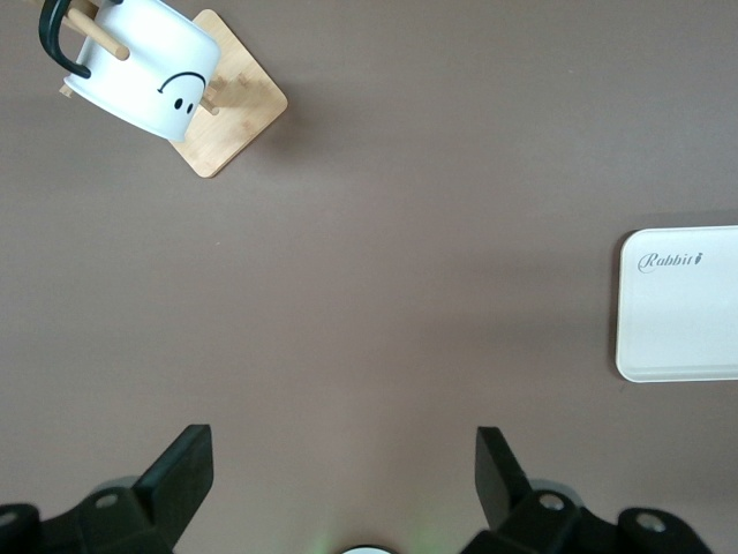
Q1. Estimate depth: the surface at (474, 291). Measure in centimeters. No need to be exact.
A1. 64 cm.

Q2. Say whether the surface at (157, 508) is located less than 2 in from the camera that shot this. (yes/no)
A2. No.

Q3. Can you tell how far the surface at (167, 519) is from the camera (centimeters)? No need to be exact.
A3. 12 cm.

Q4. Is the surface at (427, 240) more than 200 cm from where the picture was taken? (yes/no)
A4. No.

